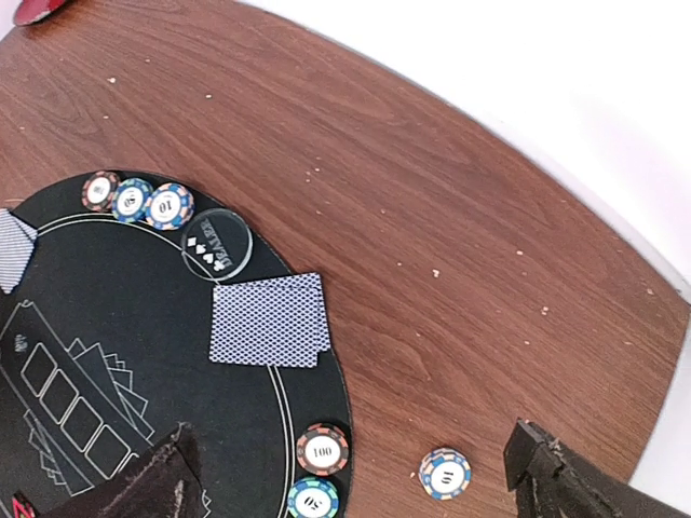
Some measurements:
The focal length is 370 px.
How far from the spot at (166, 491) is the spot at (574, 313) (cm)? 35.3 cm
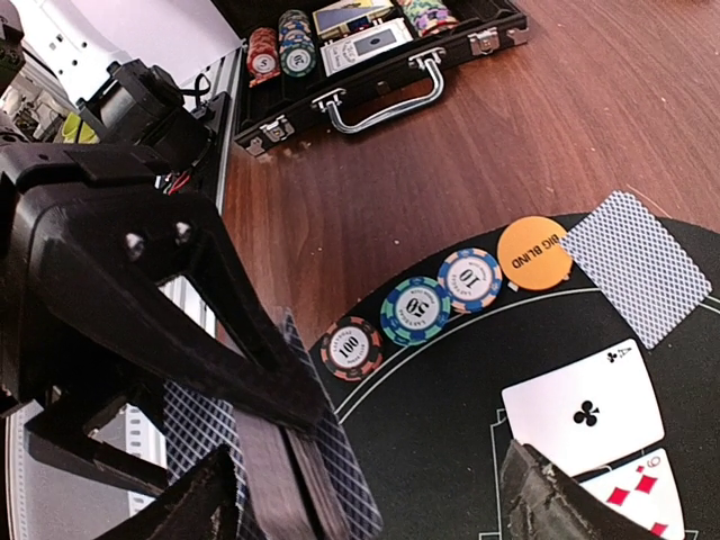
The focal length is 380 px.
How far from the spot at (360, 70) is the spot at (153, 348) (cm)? 30.3 cm
